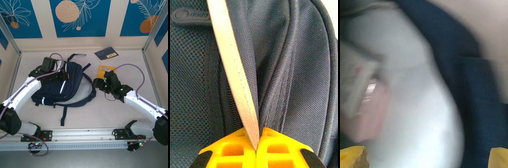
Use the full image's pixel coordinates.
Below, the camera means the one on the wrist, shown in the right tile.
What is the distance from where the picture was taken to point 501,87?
0.748 ft

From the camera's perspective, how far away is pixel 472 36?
0.224 m

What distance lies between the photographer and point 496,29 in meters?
0.238

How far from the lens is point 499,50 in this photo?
0.233 meters

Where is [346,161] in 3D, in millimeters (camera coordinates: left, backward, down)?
(27, -77, 27)

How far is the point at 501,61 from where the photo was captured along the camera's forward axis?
23.0cm

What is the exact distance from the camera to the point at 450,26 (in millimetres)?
210

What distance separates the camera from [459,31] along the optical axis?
0.695 ft

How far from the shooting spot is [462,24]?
0.729 feet

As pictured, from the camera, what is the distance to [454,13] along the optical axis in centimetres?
27.4
